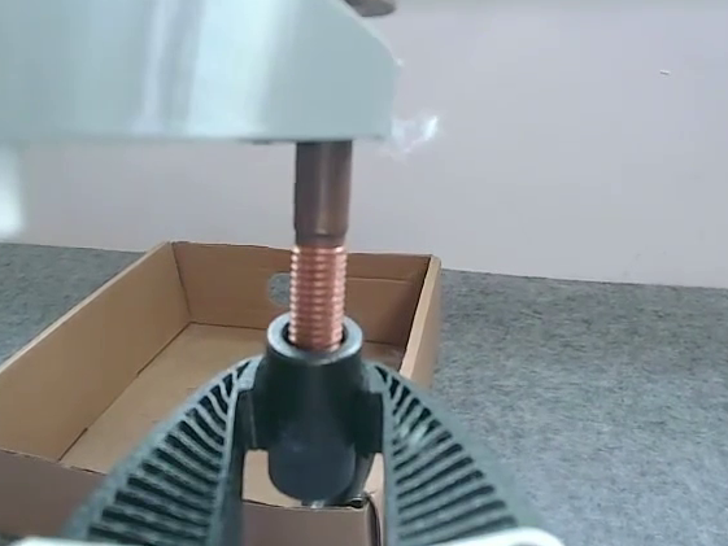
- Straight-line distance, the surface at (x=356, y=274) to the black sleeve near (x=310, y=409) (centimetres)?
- 27.6 centimetres.
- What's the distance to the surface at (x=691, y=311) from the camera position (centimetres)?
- 39.8 centimetres.
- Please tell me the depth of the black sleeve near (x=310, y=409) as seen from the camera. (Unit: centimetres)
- 10.6 centimetres.
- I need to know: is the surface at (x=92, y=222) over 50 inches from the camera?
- No.
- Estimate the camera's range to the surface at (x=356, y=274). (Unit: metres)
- 0.382 metres.
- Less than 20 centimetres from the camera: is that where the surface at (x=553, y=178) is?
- No.
